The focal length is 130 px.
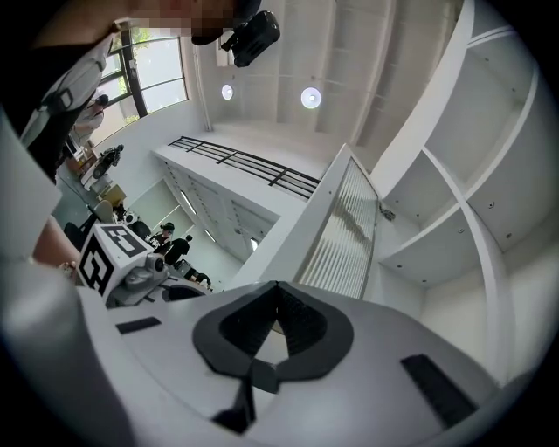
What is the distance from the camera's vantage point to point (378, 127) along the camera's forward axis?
2.637 metres

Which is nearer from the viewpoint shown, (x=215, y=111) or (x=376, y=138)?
(x=376, y=138)

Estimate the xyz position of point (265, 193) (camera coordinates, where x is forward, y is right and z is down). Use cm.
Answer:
(205.3, -26.4, -40.6)

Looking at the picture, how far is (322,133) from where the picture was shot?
347.0cm

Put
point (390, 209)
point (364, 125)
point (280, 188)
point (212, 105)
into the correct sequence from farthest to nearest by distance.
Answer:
point (212, 105)
point (364, 125)
point (280, 188)
point (390, 209)

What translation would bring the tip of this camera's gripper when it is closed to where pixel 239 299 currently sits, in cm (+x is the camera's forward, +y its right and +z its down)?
(-3.6, -1.9, -0.4)

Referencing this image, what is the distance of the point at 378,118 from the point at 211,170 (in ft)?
14.005

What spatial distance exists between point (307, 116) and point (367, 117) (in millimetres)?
1649

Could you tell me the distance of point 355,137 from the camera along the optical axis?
10.203 ft

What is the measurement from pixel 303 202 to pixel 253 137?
3.149 m

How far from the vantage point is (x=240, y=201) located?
2.173m

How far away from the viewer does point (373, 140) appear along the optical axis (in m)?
2.954

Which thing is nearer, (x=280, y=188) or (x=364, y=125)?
(x=280, y=188)

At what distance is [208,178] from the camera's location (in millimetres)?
2223

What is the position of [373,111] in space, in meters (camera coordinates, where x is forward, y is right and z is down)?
(2.433, 2.381, -2.803)

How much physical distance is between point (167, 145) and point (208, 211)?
2557mm

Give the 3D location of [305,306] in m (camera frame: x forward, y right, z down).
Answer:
(0.070, 0.014, 0.052)

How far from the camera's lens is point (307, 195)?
2416mm

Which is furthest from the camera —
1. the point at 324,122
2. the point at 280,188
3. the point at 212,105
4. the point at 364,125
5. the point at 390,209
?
the point at 212,105

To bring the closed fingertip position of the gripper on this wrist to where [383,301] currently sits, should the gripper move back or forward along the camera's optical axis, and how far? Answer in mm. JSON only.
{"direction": "forward", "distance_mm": 162}

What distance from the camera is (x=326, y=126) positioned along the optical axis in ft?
10.747

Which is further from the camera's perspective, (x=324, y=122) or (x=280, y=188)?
(x=324, y=122)

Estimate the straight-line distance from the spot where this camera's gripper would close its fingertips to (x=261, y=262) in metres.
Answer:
1.401

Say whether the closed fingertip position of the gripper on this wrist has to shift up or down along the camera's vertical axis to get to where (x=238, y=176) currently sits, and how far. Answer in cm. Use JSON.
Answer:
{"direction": "up", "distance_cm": 81.2}

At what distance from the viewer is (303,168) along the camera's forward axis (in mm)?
3003

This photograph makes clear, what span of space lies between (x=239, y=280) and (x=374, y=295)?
4.260ft

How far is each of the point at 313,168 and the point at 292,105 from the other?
6.461ft
